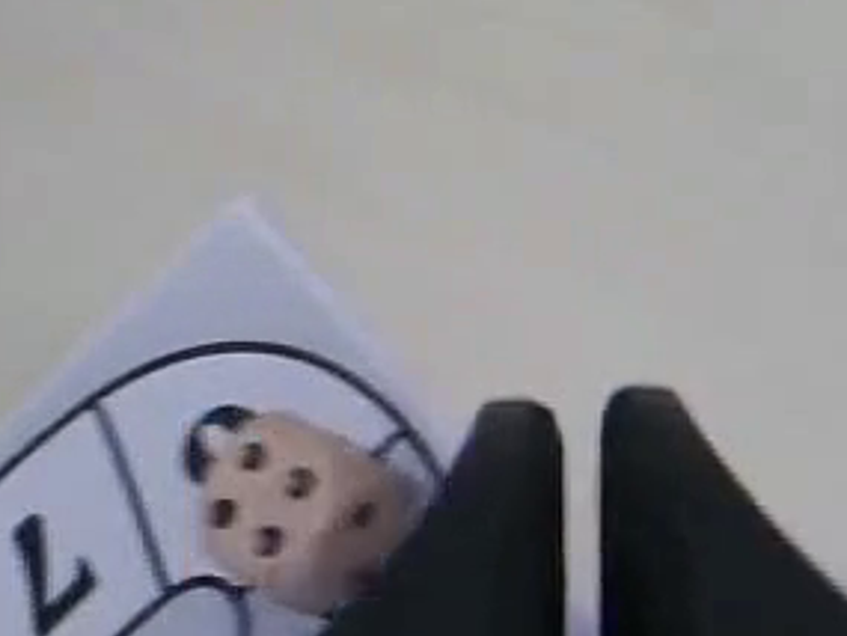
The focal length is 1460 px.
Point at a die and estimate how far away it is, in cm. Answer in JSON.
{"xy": [307, 515], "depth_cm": 26.4}
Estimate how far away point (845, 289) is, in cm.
27.8
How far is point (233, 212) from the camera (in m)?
0.329
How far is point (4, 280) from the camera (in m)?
0.341
